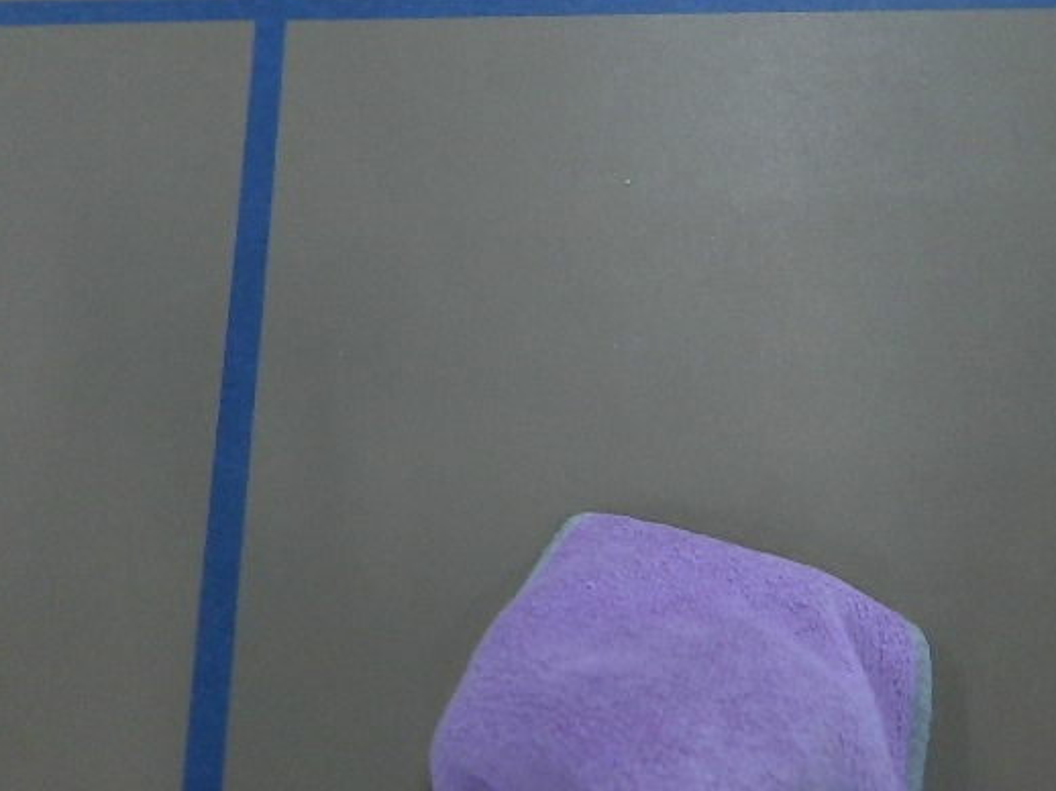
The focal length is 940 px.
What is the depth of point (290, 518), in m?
0.27
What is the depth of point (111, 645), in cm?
25.3
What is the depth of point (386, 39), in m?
0.31
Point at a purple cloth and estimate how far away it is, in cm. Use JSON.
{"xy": [685, 710], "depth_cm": 19.8}
